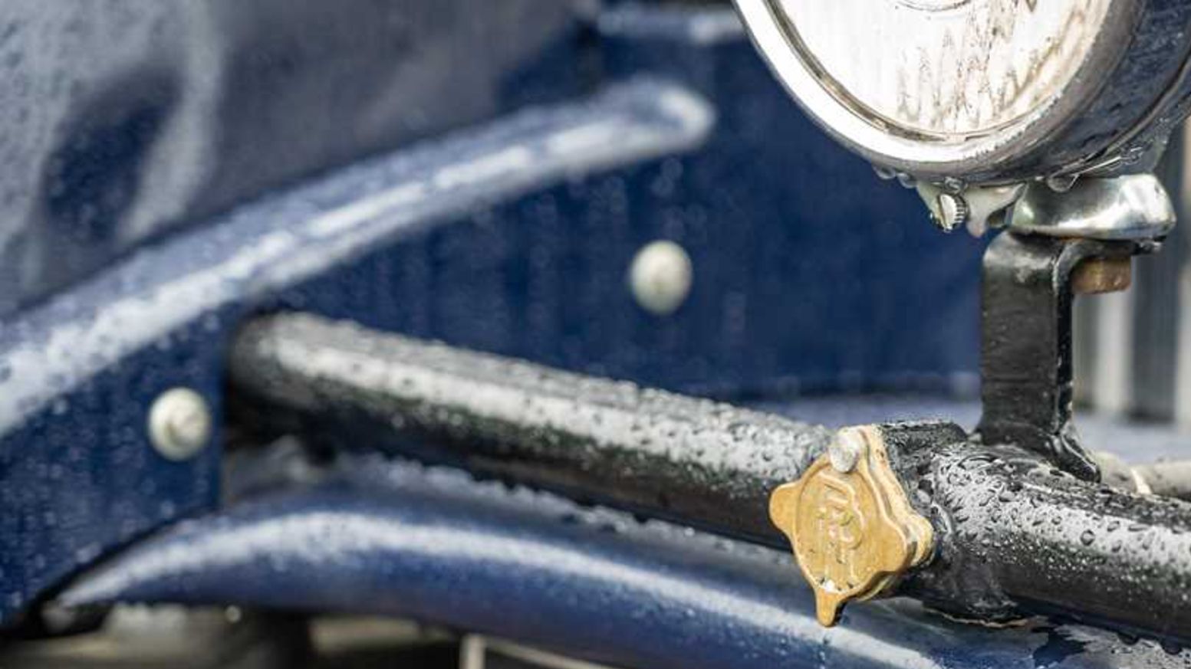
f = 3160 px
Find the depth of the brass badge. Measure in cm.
Roughly 108 cm from the viewpoint.
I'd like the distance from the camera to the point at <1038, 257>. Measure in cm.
108 cm or so.
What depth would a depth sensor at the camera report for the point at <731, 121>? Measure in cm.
Estimated at 155 cm.
